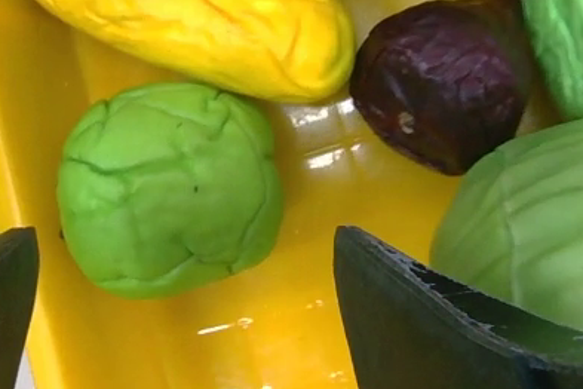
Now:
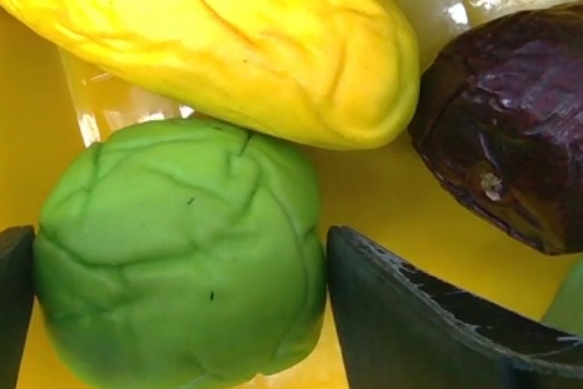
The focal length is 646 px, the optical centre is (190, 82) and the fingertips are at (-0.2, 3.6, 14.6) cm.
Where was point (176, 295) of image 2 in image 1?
[168, 190]
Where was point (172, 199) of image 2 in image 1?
[165, 124]
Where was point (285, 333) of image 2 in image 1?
[251, 221]
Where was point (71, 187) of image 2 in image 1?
[89, 122]
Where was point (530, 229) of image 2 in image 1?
[435, 155]
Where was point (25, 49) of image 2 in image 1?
[51, 39]
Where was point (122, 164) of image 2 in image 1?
[127, 105]
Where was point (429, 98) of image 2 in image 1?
[361, 62]
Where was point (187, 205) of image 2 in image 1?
[176, 128]
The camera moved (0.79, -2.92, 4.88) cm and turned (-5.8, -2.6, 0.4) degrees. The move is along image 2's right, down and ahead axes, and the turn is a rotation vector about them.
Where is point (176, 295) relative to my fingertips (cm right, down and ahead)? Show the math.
Same point in image 1: (168, 190)
Lens distortion: small
With the camera's turn undone = (168, 190) rotated by (5.8, 2.6, -0.4) degrees = (198, 124)
Parallax in y = 124 − 295 = -171 px
Pixels from centre = 124 − 82 = 42 px
Depth = (focal length × move down − pixels from centre × move ahead) / parallax = (646 × (-2.92) − 42 × 4.88) / (-171) = (-1886.32 − 204.96) / (-171) = -2091.28 / (-171) = 12.2 cm
Right of the camera = (x − centre x) × depth / focal length = (176 − 190) × 12.2 / 646 = -0.3 cm
Down from the camera = (y − centre y) × depth / focal length = (295 − 82) × 12.2 / 646 = 4.0 cm
From the fingertips = (right, down, depth) − fingertips = (-0.3, 4.0, 12.2) − (-0.2, 3.6, 14.6) = (-0.1, 0.4, -2.4) cm
If I closed now, would that point be between the fingertips? maybe
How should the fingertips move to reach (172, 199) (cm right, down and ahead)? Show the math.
Same point in image 1: (165, 124)
Lens distortion: small
With the camera's turn undone = (165, 124) rotated by (5.8, 2.6, -0.4) degrees = (194, 59)
Parallax in y = 59 − 199 = -140 px
Pixels from centre = 59 − 82 = -23 px
Depth = (focal length × move down − pixels from centre × move ahead) / parallax = (646 × (-2.92) − (-23) × 4.88) / (-140) = (-1886.32 − (-112.24)) / (-140) = -1774.08 / (-140) = 12.7 cm
Right of the camera = (x − centre x) × depth / focal length = (172 − 190) × 12.7 / 646 = -0.4 cm
Down from the camera = (y − centre y) × depth / focal length = (199 − 82) × 12.7 / 646 = 2.3 cm
From the fingertips = (right, down, depth) − fingertips = (-0.4, 2.3, 12.7) − (-0.2, 3.6, 14.6) = (-0.2, -1.3, -1.9) cm
If I closed now, would that point be between the fingertips? no
